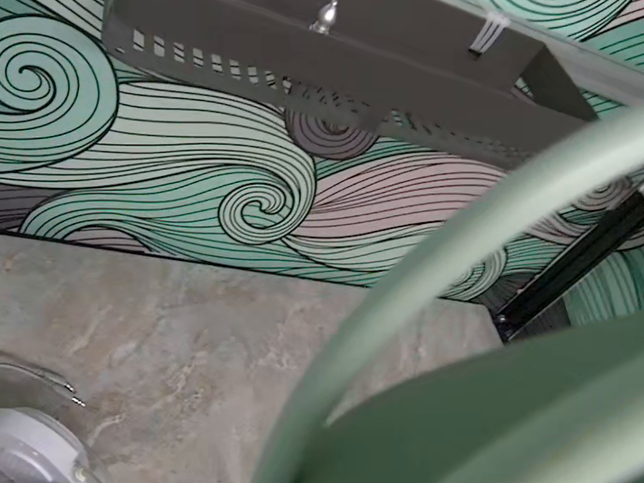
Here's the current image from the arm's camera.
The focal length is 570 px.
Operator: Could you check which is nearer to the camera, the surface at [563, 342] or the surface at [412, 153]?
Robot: Looks like the surface at [563, 342].
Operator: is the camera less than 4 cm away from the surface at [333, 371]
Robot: No
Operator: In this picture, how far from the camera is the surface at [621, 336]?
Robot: Estimated at 7.4 cm.
